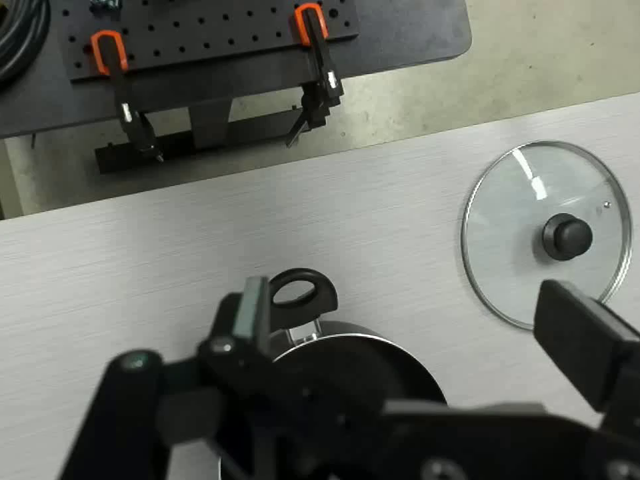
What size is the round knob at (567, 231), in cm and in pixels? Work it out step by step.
True size: about 5.9 cm
Edge pixels: (567, 213), (567, 260)
Size in the image = 260 - 213 = 47 px
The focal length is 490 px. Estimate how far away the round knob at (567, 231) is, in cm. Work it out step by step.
Distance from the camera = focal length * true size / size in the image = 490 * 5.9 / 47 = 61.5 cm
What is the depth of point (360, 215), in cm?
59.6
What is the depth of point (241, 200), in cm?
57.1
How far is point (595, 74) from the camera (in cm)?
184.8
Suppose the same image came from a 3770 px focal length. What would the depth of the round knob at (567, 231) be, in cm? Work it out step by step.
Distance from the camera = focal length * true size / size in the image = 3770 * 5.9 / 47 = 473.3 cm
